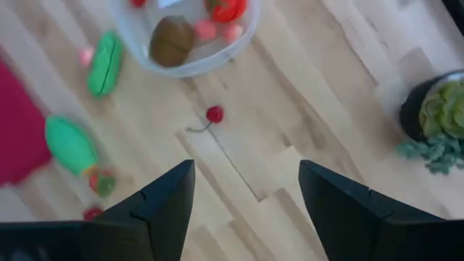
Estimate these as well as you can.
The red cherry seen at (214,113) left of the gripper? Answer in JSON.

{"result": true}

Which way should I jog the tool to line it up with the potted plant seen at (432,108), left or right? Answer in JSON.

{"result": "right"}

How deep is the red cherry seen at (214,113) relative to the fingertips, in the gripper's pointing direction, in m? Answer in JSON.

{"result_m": 0.211}

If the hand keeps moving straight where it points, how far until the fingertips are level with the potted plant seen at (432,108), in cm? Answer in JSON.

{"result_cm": 15.4}

